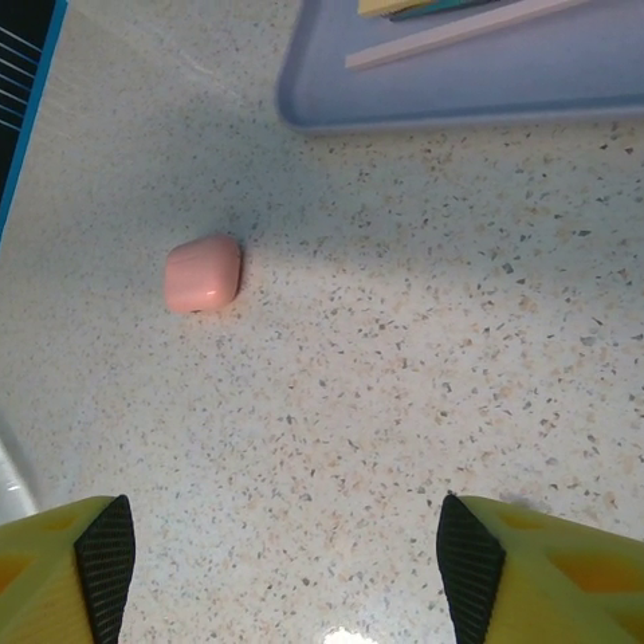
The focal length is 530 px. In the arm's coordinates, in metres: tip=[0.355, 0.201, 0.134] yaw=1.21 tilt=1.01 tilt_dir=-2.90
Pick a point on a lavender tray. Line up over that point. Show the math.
Lavender tray: at (490, 81)
Where the gripper would land: (525, 507)
Offset right in the image ≈ 0.014 m, ignoring height (the point only appears left of the landing spot because of the viewpoint)
Offset up in the image ≈ 0.170 m
Image right, in the arm's axes = (cos(yaw), sin(yaw)) = (cos(1.21), sin(1.21)) = (0.353, 0.936)
Image up, in the arm's axes = (-sin(yaw), cos(yaw)) = (-0.936, 0.353)
Move = offset right × image right + offset up × image up = 0.014 × (0.353, 0.936) + 0.170 × (-0.936, 0.353) = (-0.154, 0.073) m
Goal = tip + move = (0.355, 0.201) + (-0.154, 0.073) = (0.201, 0.274) m
Distance to move = √((-0.154)² + 0.073²) = 0.170 m
Already lined up (within 0.02 m)? 0.170 ≥ 0.02, so no
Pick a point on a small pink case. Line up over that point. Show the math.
Small pink case: at (204, 275)
Where the gripper would land: (525, 507)
Offset right in the image ≈ -0.151 m
Offset up in the image ≈ 0.126 m
Image right, in the arm's axes = (cos(yaw), sin(yaw)) = (cos(1.21), sin(1.21)) = (0.353, 0.936)
Image up, in the arm's axes = (-sin(yaw), cos(yaw)) = (-0.936, 0.353)
Move = offset right × image right + offset up × image up = -0.151 × (0.353, 0.936) + 0.126 × (-0.936, 0.353) = (-0.171, -0.097) m
Goal = tip + move = (0.355, 0.201) + (-0.171, -0.097) = (0.184, 0.104) m
Distance to move = √((-0.171)² + (-0.097)²) = 0.197 m
Already lined up (within 0.02 m)? 0.197 ≥ 0.02, so no
